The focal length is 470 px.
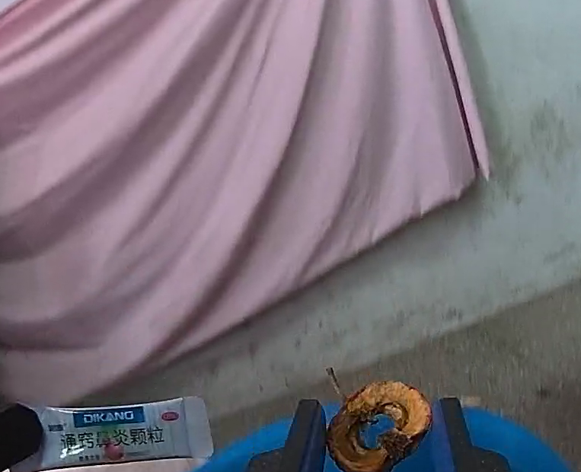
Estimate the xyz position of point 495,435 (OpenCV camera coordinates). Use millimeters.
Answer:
(117, 115, 235)

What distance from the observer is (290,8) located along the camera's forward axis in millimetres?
966

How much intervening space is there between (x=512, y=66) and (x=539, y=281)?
623mm

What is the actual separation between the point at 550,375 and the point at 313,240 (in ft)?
2.036

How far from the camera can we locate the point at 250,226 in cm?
101.1

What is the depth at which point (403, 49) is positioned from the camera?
3.231 feet

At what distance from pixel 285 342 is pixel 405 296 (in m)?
0.330

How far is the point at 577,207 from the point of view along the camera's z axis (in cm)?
118.6

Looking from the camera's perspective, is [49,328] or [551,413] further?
[49,328]

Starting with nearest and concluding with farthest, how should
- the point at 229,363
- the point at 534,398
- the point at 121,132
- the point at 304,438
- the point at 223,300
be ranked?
the point at 304,438, the point at 534,398, the point at 121,132, the point at 223,300, the point at 229,363

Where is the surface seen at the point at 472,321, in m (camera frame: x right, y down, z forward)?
(0.505, 0.234, 1.218)

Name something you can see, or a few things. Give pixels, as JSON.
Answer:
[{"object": "sachet", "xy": [124, 436]}]

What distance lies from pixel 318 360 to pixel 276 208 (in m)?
0.426

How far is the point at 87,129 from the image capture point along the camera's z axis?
95.8 cm

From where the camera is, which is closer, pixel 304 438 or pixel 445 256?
pixel 304 438

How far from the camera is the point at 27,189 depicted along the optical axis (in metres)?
0.953

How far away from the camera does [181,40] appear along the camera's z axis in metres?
0.944

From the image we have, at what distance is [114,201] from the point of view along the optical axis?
99.8 centimetres
